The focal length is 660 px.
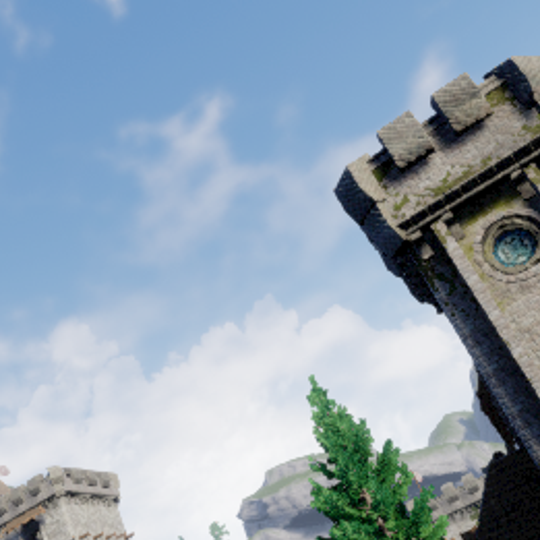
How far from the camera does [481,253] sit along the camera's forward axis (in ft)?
77.4

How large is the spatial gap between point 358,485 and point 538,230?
10325mm

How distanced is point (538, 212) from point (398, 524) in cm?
1135

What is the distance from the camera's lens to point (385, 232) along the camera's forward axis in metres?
24.8

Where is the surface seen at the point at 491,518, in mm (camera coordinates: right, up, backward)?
(7869, -8996, -23390)

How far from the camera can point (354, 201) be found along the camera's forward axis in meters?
25.6

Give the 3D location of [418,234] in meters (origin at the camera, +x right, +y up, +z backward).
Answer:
(5.16, 1.04, -24.45)

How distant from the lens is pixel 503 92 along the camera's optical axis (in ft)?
81.8

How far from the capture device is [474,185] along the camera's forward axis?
79.4ft

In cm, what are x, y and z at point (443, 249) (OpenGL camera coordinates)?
(605, 53, -2447)

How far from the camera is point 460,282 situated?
23788mm

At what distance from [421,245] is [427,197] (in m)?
1.67

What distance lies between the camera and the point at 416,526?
20245 millimetres

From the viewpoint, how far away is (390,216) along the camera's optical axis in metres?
24.9

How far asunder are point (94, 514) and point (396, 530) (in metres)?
56.1

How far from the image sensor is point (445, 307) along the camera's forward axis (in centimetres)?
2371
